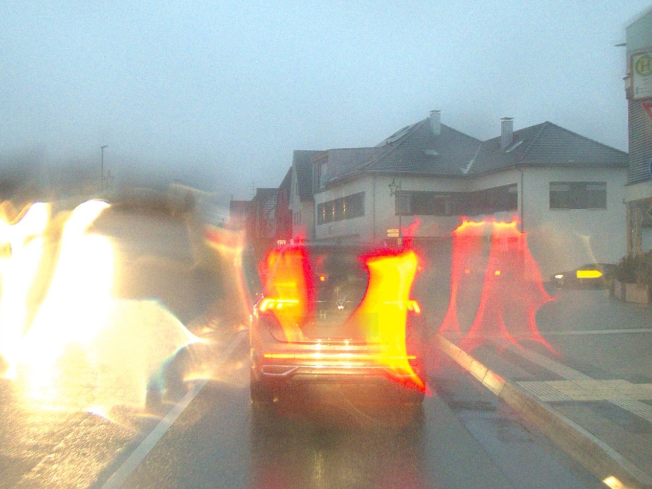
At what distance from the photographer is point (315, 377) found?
301 inches

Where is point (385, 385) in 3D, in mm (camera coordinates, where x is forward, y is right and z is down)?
(7679, 555, 1254)

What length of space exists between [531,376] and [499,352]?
7.91ft

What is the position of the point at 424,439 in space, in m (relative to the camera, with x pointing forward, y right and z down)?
(6.95, 0.83, 1.57)

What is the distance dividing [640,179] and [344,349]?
26.4 feet

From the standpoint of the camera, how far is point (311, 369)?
7640mm

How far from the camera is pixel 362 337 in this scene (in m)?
7.72

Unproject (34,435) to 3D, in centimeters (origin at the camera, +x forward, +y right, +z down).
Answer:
(694, -246, 153)

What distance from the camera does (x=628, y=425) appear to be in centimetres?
660

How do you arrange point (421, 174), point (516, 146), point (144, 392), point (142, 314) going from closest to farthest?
point (144, 392)
point (142, 314)
point (516, 146)
point (421, 174)

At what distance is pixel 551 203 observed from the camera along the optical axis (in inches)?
2126

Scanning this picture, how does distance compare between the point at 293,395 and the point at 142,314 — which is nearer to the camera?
the point at 293,395

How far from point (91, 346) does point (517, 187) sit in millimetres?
45712

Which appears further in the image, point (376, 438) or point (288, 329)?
point (288, 329)

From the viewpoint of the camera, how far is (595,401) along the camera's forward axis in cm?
777

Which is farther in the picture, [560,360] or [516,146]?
[516,146]

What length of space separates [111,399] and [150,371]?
1.92 m

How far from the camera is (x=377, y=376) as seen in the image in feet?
25.0

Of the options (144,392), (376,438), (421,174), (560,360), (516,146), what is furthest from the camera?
(421,174)

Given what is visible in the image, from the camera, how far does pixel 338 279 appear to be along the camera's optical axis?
7787 mm

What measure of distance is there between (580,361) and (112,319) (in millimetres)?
10630

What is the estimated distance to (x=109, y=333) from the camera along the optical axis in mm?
15063

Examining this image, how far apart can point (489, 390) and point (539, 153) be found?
46.7 meters
